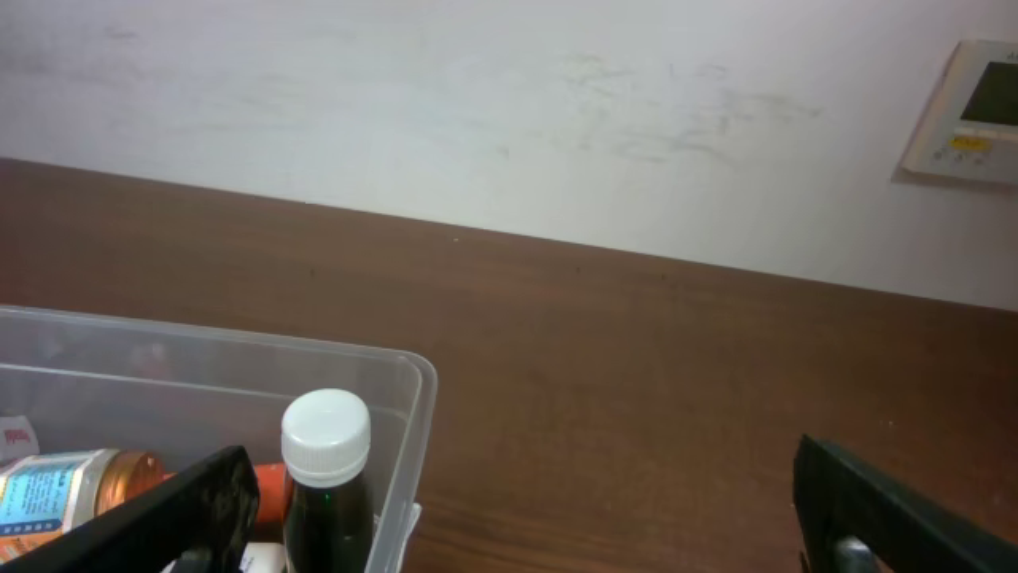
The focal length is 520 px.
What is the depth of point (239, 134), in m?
0.62
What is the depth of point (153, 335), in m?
0.24
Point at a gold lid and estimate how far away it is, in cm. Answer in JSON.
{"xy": [132, 475], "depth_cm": 21.3}
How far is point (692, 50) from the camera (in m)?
0.51
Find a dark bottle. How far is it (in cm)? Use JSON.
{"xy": [326, 422], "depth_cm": 17.8}
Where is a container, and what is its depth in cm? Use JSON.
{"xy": [118, 382], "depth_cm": 25.7}
